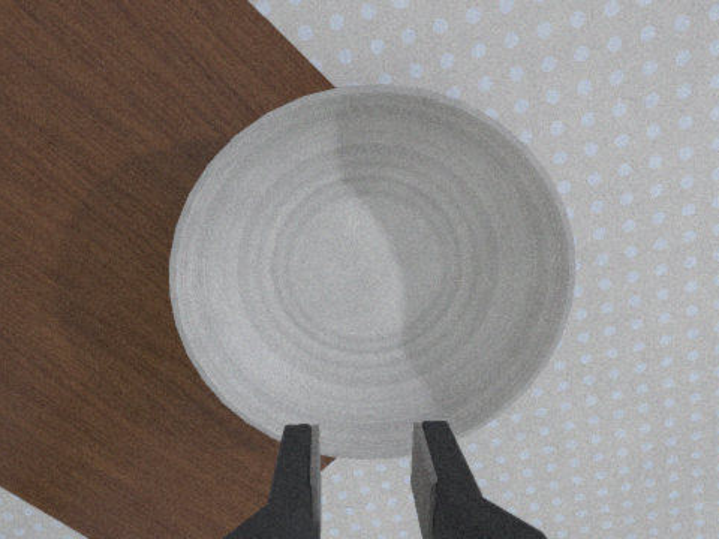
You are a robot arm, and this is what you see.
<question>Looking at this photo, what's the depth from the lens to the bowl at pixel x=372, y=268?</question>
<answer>259 mm</answer>
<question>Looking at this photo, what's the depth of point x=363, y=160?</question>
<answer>234 mm</answer>
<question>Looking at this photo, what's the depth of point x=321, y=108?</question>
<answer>199 mm</answer>
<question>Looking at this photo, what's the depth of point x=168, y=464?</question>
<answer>306 mm</answer>
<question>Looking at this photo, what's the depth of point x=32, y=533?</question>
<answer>325 mm</answer>
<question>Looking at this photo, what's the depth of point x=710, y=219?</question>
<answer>264 mm</answer>
